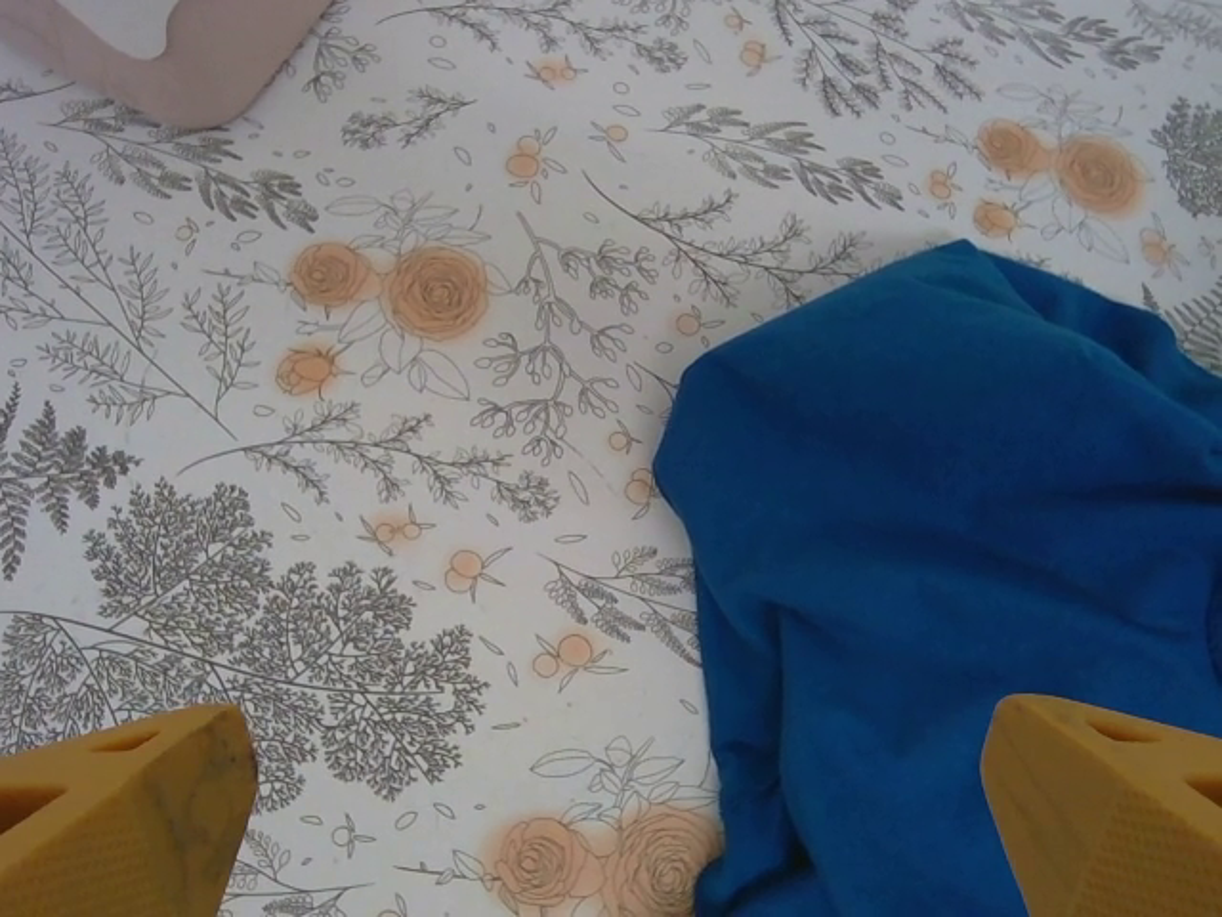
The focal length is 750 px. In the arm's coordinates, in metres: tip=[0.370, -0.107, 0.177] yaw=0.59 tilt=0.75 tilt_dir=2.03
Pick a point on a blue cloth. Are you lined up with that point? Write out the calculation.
Blue cloth: at (940, 482)
Going straight down, the gripper lands at: (561, 711)
Offset right in the picture: about 0.114 m
Offset up in the picture: about 0.066 m
Picture right, in the arm's axes = (cos(yaw), sin(yaw)) = (cos(0.59), sin(0.59)) = (0.831, 0.556)
Picture up, in the arm's axes = (-sin(yaw), cos(yaw)) = (-0.556, 0.831)
Move = offset right * picture right + offset up * picture up = 0.114 * (0.831, 0.556) + 0.066 * (-0.556, 0.831) = (0.058, 0.118) m
New position = tip + move = (0.370, -0.107) + (0.058, 0.118) = (0.428, 0.011) m
Distance to move = sqrt(0.058^2 + 0.118^2) = 0.131 m
Lined up (within 0.02 m)? 0.131 >= 0.02, so no
